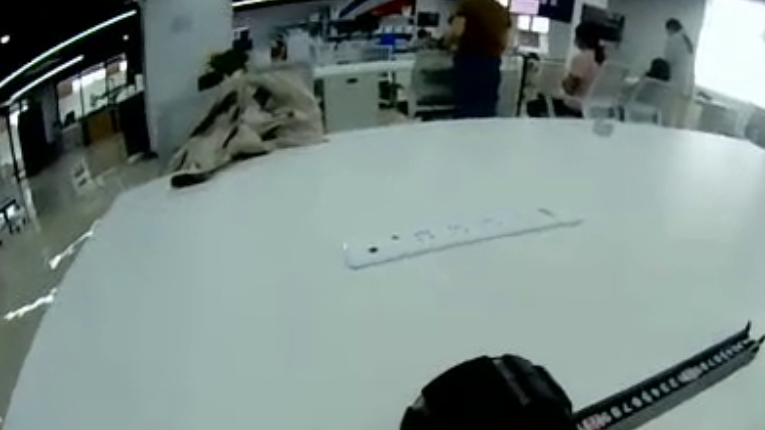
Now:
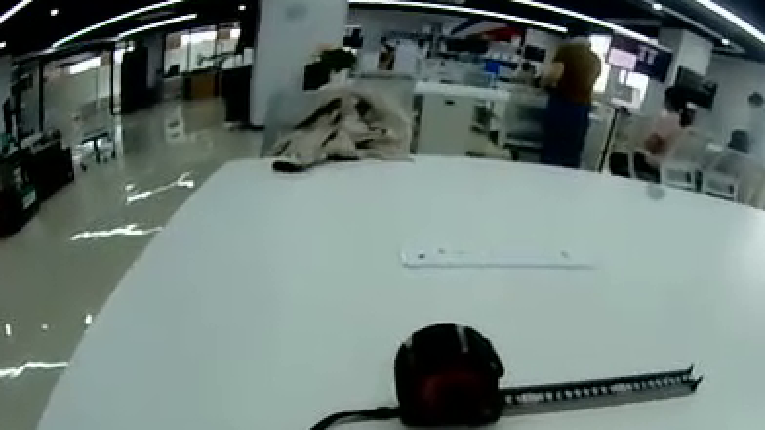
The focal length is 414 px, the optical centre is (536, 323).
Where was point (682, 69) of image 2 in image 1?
[586, 6]
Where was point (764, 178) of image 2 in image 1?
[685, 103]
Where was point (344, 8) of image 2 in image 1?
[229, 12]
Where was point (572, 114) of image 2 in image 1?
[485, 68]
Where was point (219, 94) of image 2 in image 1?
[118, 130]
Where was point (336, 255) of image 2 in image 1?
[261, 275]
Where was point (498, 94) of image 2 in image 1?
[400, 64]
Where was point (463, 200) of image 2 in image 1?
[400, 171]
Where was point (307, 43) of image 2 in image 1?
[196, 54]
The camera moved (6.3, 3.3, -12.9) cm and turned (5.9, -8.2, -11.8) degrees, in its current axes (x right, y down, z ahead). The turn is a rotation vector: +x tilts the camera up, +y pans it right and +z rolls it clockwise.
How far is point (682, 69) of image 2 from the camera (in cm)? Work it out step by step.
Match in image 1: (586, 6)
Lens distortion: too large to triangulate
Depth by eye ≈ 342.0 cm
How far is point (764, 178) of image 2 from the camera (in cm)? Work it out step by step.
Match in image 1: (685, 103)
Lens distortion: too large to triangulate
Depth by eye ≈ 359.5 cm
